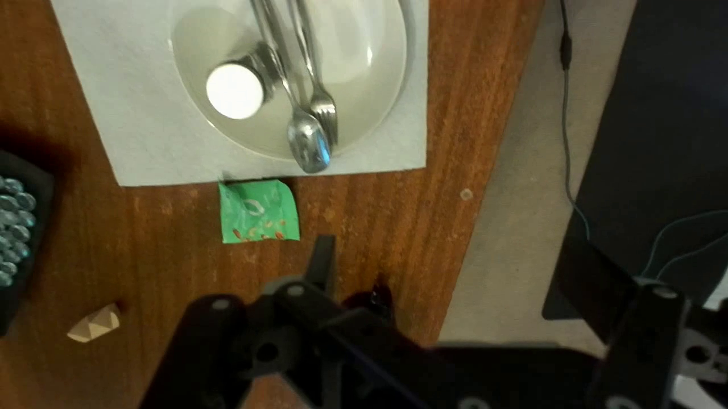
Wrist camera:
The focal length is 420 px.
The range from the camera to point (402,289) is 573 mm.
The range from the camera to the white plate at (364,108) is 433 mm.
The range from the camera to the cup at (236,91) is 325 mm.
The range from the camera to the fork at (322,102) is 431 mm.
